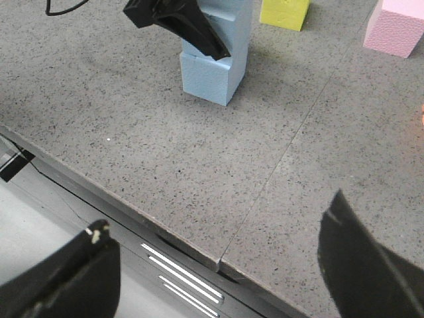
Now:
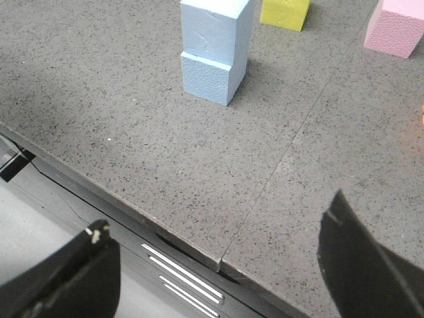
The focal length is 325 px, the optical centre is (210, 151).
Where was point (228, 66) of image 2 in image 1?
[227, 66]
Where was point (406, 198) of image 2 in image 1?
[406, 198]
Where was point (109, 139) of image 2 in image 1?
[108, 139]
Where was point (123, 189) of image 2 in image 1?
[122, 189]
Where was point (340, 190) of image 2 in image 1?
[340, 190]
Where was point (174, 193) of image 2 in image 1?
[173, 193]
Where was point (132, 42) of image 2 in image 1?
[132, 42]
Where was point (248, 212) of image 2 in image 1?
[248, 212]
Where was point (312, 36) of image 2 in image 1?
[311, 35]
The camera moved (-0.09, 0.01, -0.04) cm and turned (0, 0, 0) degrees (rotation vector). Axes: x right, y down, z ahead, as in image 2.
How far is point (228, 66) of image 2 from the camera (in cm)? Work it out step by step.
Same point in image 1: (227, 66)
Lens distortion: small
Corrected for the turn = (227, 66) rotated by (0, 0, 0) degrees = (227, 66)
Shift in x = 227 − 228 = -1 px, too small to triangulate
Depth by eye ≈ 35.5 cm
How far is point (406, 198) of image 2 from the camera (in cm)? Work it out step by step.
Same point in image 1: (406, 198)
Lens distortion: small
Corrected for the turn = (406, 198) rotated by (0, 0, 0) degrees = (406, 198)
Shift in x = 406 − 406 = 0 px, too small to triangulate
Depth by eye ≈ 33.7 cm
